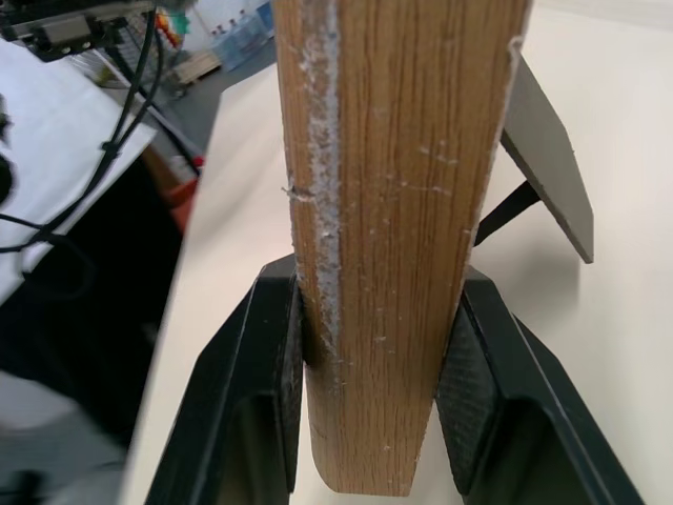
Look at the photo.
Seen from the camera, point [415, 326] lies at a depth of 0.07 m.
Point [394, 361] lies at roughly 0.07 m from the camera.
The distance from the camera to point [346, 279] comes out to 0.06 m.
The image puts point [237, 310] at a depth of 0.07 m.
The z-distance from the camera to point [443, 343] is 0.07 m.
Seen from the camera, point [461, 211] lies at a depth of 0.06 m.
